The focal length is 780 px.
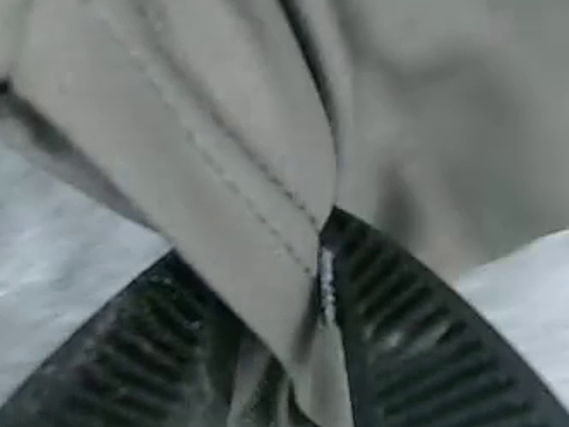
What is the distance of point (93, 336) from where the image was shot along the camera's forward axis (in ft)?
0.342

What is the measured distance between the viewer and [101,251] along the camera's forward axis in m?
0.171

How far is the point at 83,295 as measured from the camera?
0.575 ft

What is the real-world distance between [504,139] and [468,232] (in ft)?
0.081

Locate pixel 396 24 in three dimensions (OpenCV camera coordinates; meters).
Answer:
(0.023, -0.039, 0.158)

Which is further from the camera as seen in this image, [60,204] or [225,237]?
[60,204]

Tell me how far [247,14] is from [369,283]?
6.2cm

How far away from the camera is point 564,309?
0.221m

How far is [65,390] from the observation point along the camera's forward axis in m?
0.096

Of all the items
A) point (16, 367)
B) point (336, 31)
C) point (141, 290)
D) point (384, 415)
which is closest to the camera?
point (384, 415)

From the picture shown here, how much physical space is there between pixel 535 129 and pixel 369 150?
0.128 ft

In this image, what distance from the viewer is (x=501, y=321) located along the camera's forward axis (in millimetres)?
217

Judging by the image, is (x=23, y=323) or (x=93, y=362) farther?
(x=23, y=323)

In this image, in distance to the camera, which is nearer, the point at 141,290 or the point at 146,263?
the point at 141,290

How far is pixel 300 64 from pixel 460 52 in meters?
0.035

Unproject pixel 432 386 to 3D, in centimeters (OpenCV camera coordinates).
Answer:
(1.8, 2.1, 9.5)

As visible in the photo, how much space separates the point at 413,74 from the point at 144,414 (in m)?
0.099

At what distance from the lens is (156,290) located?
114 millimetres

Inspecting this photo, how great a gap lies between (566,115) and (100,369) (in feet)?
0.402

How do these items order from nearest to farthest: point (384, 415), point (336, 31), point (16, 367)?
1. point (384, 415)
2. point (336, 31)
3. point (16, 367)

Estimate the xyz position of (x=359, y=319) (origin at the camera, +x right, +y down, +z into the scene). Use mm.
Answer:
(10, 14, 108)

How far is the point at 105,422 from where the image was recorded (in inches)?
3.63

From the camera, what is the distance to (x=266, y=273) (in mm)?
129
